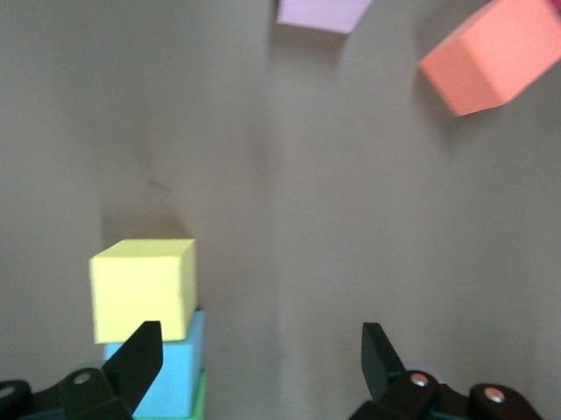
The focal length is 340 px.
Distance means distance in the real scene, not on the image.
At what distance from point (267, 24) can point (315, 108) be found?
7.6cm

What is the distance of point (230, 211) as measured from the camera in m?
0.291

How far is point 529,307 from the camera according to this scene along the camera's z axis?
32.8 centimetres

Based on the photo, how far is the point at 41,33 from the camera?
0.260m

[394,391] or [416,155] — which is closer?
[394,391]

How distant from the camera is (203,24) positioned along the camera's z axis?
10.62 inches

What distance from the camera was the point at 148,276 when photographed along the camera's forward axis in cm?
23.2

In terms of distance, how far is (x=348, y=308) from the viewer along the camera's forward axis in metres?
0.312

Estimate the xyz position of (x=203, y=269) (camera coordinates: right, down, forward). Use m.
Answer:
(-0.069, 0.049, 0.296)

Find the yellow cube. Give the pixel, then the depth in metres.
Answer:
(141, 289), 0.232 metres

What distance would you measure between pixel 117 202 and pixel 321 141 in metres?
0.179

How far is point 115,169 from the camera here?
27.9cm

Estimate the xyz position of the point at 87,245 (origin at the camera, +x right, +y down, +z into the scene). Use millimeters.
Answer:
(-165, 27, 284)

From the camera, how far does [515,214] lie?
12.37 inches

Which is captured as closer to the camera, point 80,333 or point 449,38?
point 449,38

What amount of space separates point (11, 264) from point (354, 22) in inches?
13.44

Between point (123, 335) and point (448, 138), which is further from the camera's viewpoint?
point (448, 138)

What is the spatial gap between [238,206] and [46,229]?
160mm
